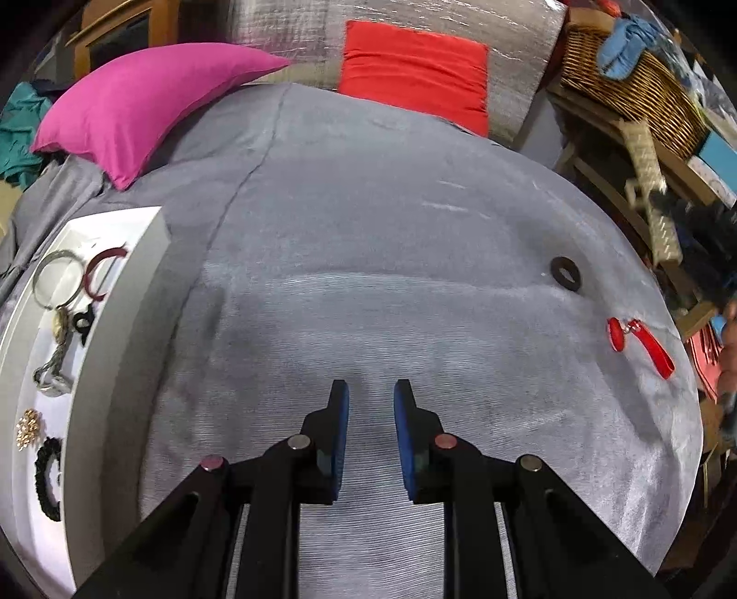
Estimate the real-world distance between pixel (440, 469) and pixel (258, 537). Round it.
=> 5 centimetres.
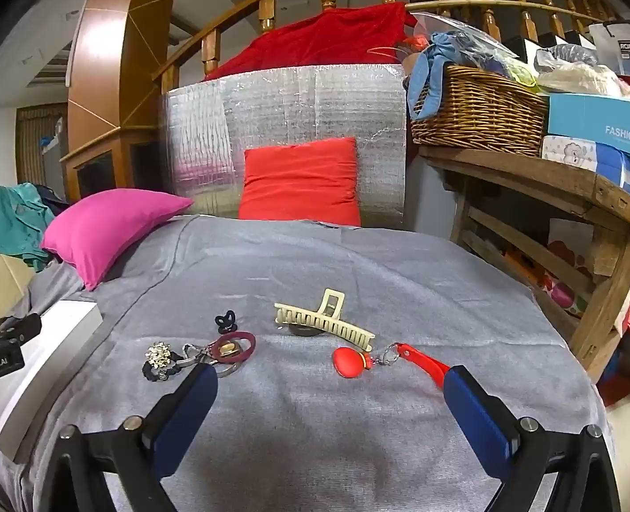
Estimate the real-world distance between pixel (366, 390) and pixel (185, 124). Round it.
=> 115 centimetres.
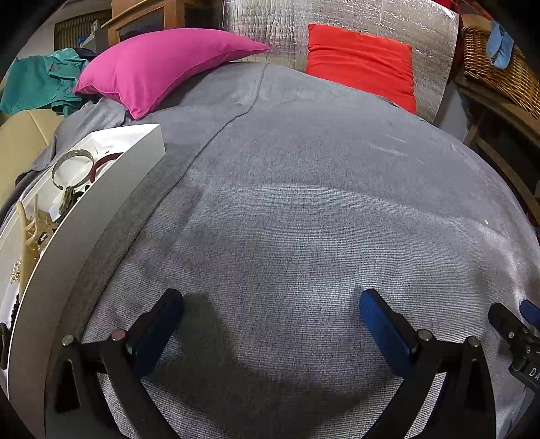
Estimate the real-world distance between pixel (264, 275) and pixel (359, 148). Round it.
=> 20 centimetres.
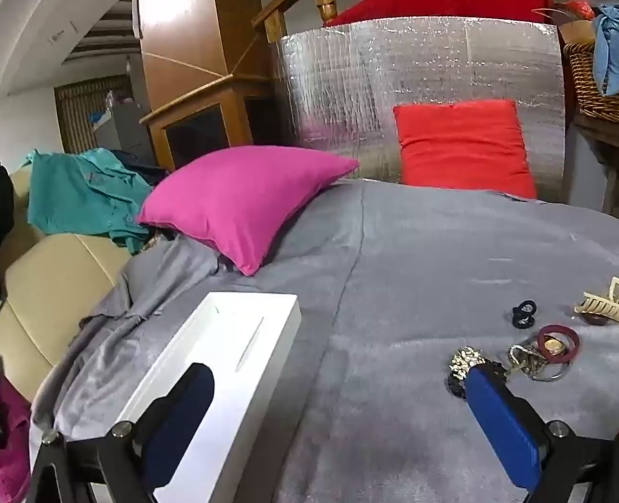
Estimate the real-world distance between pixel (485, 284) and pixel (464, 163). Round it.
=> 50 centimetres.
